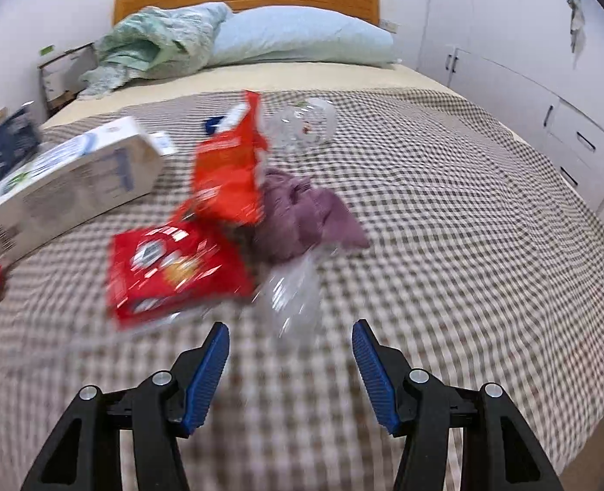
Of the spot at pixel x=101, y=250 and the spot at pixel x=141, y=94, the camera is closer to the spot at pixel x=101, y=250.
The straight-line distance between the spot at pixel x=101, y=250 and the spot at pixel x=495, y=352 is 323 mm.
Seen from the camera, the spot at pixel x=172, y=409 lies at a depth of 61 mm.
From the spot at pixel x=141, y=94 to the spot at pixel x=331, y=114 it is 668 mm.
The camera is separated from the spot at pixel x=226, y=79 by 666 mm.
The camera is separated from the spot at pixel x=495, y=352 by 146 mm.
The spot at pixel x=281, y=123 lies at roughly 313 mm from the camera.
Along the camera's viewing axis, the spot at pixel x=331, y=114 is 319 mm out.
